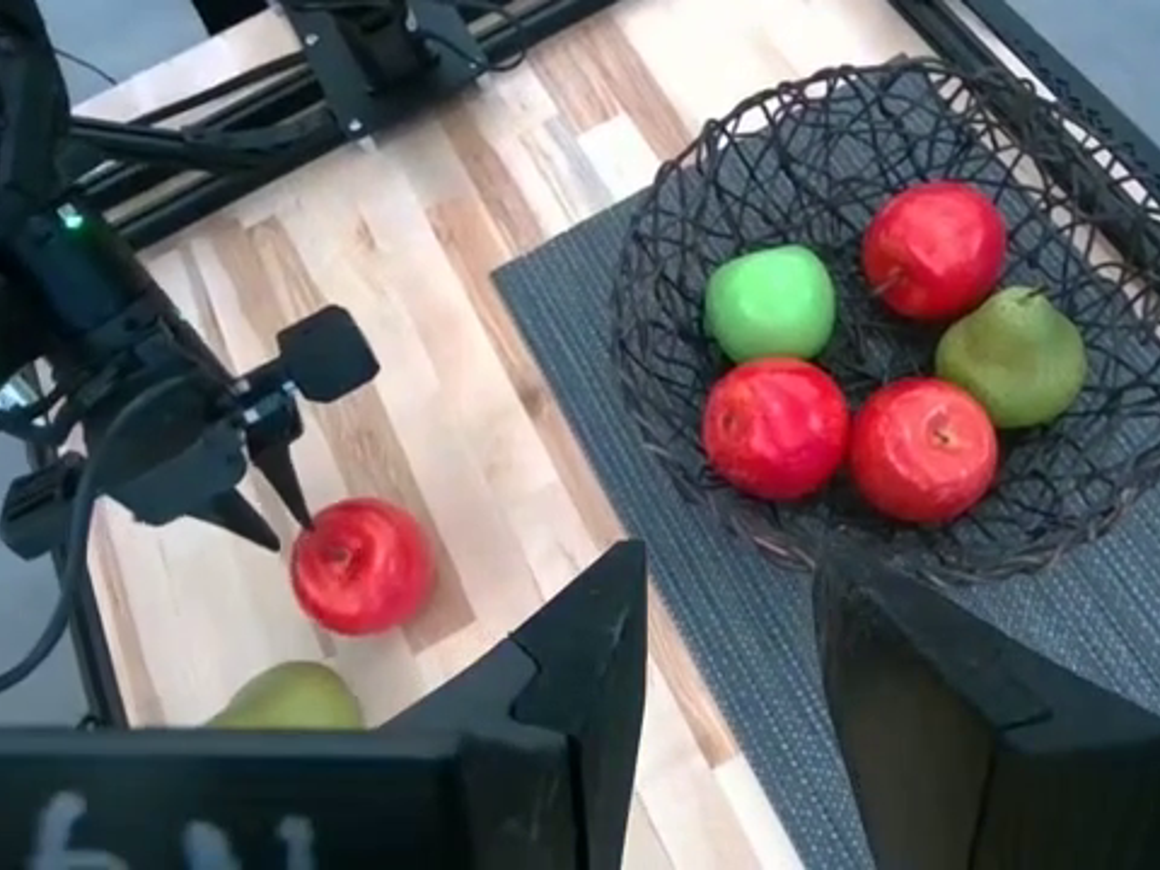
1. To reach the basket located at (789, 170), which vertical direction in the picture must the red apple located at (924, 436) travel?
Up.
2. Robot gripper fingers open to 17 centimeters: is the red apple narrow enough to fit between them?
Yes.
3. which way must the basket located at (789, 170) travel sideways to end up centred in the photo?
Left.
